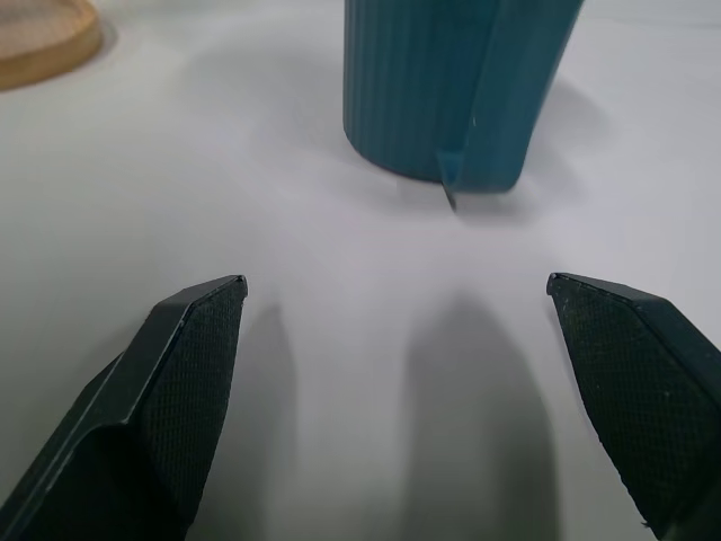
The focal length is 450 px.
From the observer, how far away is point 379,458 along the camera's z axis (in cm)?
9.3

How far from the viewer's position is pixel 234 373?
0.342 ft

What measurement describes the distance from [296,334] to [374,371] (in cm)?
2.2

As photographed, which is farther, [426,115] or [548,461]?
[426,115]

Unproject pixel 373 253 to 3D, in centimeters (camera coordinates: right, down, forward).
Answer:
(0.6, -0.5, 13.3)

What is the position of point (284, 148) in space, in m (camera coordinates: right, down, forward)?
(-0.027, -0.048, 0.174)

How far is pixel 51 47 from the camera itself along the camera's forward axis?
20.6 cm

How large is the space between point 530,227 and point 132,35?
0.244m

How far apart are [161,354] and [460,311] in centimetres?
7.8

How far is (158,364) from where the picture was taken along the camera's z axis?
2.47 inches

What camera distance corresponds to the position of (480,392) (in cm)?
10.3

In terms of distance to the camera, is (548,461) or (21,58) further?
(21,58)

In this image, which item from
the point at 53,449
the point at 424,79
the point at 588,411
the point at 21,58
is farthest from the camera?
the point at 21,58

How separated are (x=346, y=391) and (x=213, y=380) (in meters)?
0.035

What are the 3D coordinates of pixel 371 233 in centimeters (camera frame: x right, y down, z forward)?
(0.5, -1.1, 13.9)

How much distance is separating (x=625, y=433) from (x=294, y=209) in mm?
110

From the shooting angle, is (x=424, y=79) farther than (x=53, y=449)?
Yes

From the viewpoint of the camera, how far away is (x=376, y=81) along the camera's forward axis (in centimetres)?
14.2

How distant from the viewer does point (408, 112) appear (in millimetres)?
143

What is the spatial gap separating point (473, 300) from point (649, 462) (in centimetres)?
6.0

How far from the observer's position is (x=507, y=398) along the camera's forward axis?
102 mm

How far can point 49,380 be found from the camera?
4.03 inches

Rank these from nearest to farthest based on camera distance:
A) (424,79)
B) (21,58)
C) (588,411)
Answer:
(588,411) < (424,79) < (21,58)
